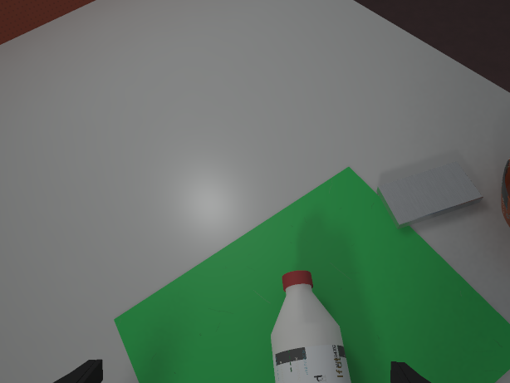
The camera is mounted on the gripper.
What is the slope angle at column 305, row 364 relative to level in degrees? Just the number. 7
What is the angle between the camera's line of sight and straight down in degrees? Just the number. 32
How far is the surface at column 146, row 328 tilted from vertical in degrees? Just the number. 90
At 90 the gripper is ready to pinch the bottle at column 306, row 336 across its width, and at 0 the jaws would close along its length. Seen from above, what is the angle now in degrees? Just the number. 84
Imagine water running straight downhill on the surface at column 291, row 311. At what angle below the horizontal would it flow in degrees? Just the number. 37
